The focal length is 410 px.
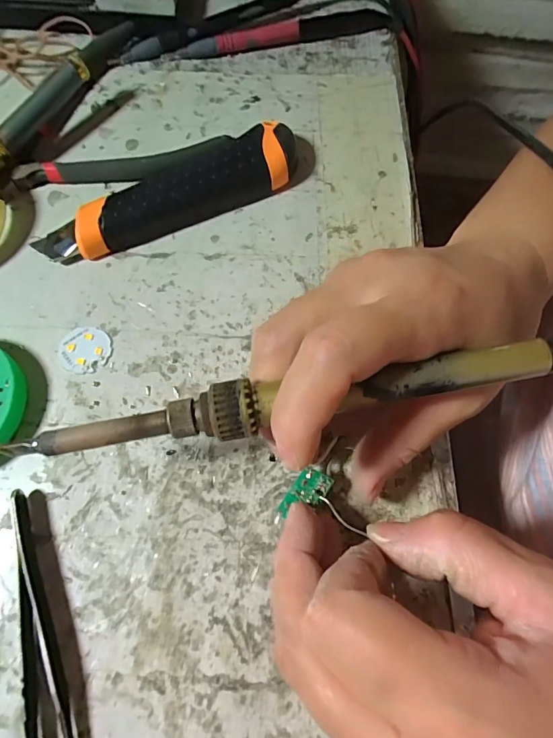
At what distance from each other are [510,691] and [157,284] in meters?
0.205

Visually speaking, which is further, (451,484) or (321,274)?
(321,274)

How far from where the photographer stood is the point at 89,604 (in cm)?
16.4

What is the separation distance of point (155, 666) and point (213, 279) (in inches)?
6.78

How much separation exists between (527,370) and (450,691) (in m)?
0.097

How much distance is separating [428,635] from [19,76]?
368mm

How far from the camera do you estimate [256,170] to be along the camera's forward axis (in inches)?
8.93

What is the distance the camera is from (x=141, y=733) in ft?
0.489

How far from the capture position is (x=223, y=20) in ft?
0.921

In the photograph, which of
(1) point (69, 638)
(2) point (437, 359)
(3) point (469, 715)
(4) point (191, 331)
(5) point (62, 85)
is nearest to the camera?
(3) point (469, 715)

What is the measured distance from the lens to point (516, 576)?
0.383 ft

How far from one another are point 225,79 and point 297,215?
0.120 meters

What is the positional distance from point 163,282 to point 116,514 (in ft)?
0.378

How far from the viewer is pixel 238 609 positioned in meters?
0.164

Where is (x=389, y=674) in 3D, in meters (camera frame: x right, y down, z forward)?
(0.026, 0.070, 0.095)

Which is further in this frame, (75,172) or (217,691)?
(75,172)

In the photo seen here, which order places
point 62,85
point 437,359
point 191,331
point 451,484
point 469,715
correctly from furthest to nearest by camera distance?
point 62,85, point 191,331, point 451,484, point 437,359, point 469,715

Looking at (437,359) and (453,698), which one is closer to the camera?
(453,698)

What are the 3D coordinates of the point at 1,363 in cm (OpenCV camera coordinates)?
(-13.2, -0.2, 19.8)

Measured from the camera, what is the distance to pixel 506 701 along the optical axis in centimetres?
9.0

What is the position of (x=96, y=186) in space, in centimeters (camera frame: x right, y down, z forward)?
(-10.4, -10.5, 23.9)

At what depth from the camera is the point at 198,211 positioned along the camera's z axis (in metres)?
0.225

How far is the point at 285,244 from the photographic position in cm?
22.7
